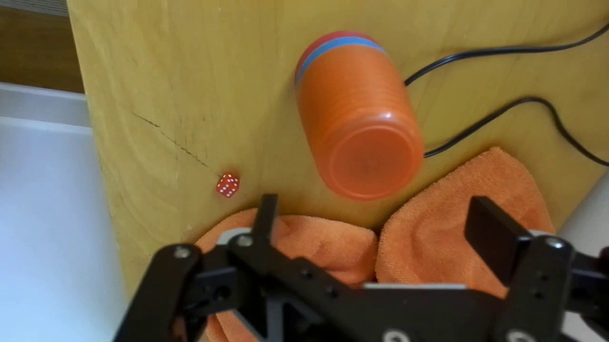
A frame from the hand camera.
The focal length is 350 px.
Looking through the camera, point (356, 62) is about 21.5 centimeters away.
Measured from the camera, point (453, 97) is 29.5 centimeters away.
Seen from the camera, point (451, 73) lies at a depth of 28.3 centimeters.
